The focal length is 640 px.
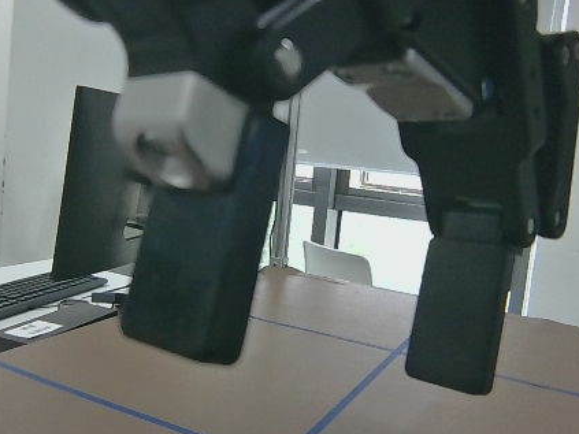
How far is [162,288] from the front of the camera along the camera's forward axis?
146mm

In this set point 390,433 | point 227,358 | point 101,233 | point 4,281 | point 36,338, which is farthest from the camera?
point 4,281

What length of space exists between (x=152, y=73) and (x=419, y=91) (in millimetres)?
80

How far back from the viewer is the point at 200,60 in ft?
0.40

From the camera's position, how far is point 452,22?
17.1 cm

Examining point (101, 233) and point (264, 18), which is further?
point (101, 233)

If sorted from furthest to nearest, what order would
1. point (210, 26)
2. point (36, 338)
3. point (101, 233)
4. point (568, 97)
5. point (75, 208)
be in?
point (101, 233), point (75, 208), point (36, 338), point (568, 97), point (210, 26)

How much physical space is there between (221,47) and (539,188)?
14.4 cm

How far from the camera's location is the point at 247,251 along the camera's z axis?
14.1cm

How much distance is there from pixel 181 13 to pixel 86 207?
966 millimetres

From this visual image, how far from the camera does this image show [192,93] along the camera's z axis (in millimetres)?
121

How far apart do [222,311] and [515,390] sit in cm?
79.4

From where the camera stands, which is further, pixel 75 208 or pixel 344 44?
pixel 75 208

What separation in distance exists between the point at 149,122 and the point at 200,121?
0.033 ft

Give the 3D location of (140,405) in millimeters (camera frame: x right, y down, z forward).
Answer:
(-158, 200, 670)

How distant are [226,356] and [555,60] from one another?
146 mm

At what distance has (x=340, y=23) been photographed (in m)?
0.14

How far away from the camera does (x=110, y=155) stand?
42.06 inches

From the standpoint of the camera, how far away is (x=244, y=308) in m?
0.14

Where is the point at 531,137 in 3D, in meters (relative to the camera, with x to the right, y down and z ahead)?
(0.073, -0.024, 0.193)

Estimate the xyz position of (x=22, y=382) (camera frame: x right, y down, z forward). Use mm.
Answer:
(-295, 183, 694)

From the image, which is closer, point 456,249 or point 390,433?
point 456,249

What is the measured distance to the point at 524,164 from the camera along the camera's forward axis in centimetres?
20.6
